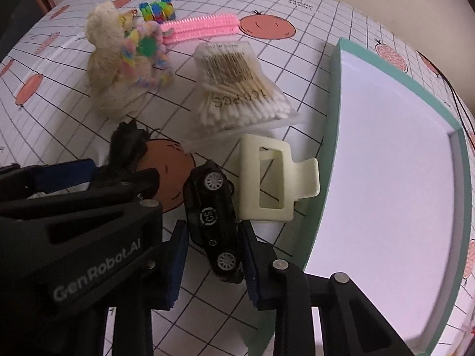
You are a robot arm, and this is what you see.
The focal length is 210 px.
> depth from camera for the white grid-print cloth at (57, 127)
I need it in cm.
18.4 centimetres.
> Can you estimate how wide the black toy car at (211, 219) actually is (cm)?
2.7 centimetres.
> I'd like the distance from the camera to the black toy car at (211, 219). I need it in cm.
10.6 centimetres.
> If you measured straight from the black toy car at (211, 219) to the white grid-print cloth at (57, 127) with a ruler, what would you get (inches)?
8.2 inches.
